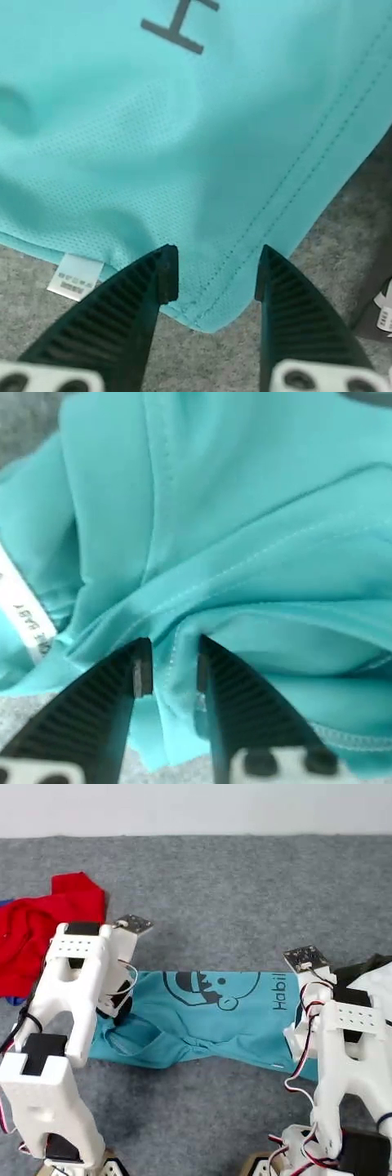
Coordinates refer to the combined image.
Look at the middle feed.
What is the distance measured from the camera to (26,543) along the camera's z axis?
0.391 ft

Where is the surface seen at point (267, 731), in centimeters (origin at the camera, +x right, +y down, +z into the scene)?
(1.6, 3.3, 8.8)

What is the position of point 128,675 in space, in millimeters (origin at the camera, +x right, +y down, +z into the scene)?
(-20, 26, 111)

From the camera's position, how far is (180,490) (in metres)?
0.115

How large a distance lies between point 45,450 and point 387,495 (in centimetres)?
10.9

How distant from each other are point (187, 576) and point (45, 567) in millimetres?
48

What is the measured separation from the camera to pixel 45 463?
0.114m

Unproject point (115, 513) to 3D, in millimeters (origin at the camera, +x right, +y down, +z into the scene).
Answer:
(-25, -23, 115)

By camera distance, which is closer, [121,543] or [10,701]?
[121,543]

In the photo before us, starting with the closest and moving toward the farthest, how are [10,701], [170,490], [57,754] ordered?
[57,754] → [170,490] → [10,701]

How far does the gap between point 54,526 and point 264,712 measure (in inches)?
3.26

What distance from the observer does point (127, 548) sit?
121mm

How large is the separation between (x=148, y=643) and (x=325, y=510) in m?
0.073

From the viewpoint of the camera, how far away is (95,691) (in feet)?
0.328

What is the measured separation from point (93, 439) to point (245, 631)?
0.082 meters

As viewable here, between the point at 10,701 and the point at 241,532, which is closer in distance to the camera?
the point at 241,532

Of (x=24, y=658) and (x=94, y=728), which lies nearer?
(x=94, y=728)

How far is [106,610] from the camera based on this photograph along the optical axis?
5.06 inches

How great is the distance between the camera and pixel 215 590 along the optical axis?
12.9cm

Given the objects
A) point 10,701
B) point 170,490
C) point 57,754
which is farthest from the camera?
point 10,701

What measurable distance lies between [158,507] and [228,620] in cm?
4.7

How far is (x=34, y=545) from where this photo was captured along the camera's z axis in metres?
0.120

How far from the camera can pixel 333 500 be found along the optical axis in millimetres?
122
